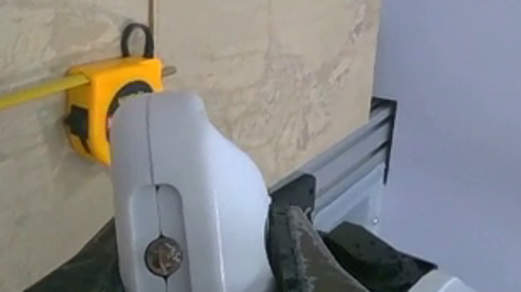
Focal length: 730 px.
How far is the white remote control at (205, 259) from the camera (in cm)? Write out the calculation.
Physical span ≈ 2.2 cm
Opposite edges: (118, 267), (267, 254)
Span in the image = sqrt((267 - 118)^2 + (267 - 254)^2) = 150 px
Depth = focal length * physical span / span in the image = 730 * 2.2 / 150 = 10.7 cm
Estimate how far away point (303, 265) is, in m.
0.103
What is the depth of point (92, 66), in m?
0.373
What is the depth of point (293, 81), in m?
0.590
